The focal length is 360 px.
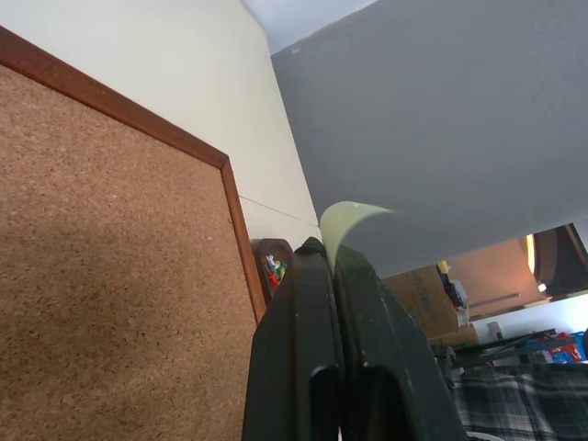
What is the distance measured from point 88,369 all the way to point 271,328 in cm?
10.6

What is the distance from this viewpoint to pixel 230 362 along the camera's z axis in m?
0.217

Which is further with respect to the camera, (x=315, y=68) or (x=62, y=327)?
(x=315, y=68)

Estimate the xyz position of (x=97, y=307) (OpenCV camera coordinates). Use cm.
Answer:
(-8.0, 3.3, 14.6)

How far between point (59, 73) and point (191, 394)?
0.166 meters

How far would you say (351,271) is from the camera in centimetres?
7.5

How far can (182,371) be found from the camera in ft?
0.584

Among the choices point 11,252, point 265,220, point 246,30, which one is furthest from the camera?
point 246,30

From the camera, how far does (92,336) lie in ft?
0.457

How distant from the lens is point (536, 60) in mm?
596

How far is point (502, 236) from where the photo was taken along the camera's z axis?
0.643 m

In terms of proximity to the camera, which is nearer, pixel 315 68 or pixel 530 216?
pixel 530 216

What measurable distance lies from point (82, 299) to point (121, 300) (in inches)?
0.77

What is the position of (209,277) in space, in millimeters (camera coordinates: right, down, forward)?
(-54, 33, 229)

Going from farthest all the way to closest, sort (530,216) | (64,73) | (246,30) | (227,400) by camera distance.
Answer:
(530,216) > (246,30) > (227,400) > (64,73)

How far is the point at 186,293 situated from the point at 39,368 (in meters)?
0.088

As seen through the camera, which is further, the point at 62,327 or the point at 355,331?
the point at 62,327

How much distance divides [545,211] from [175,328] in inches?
26.00

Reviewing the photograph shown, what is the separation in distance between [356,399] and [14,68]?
18.1cm

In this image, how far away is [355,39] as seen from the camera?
0.695 m

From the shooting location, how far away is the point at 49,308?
12.8 cm

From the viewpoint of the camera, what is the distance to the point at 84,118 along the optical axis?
17.4 cm

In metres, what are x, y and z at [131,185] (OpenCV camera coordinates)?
(-0.086, -0.022, 0.190)
